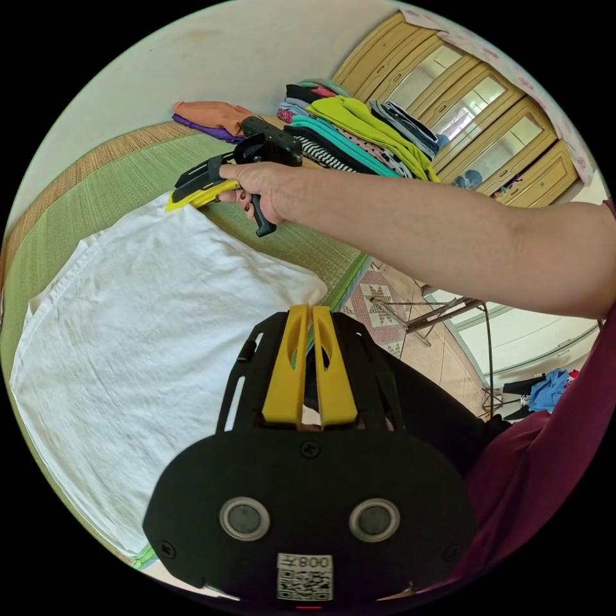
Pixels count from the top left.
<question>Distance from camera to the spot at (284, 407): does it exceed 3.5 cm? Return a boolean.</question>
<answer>True</answer>
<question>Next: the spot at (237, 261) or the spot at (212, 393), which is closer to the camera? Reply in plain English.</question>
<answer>The spot at (212, 393) is nearer the lens.</answer>
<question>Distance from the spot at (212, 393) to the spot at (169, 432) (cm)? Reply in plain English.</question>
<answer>Looks like 9.0 cm.</answer>
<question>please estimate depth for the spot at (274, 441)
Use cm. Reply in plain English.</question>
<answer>4.8 cm from the camera.</answer>
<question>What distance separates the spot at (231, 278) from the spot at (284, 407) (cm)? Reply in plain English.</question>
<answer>Around 25.8 cm.</answer>
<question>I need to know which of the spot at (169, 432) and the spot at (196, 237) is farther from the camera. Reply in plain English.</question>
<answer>The spot at (196, 237), I'd say.</answer>
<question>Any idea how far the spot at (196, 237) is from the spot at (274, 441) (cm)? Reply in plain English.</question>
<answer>They're about 35.7 cm apart.</answer>
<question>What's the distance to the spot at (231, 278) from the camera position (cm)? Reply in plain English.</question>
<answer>About 27.5 cm.</answer>
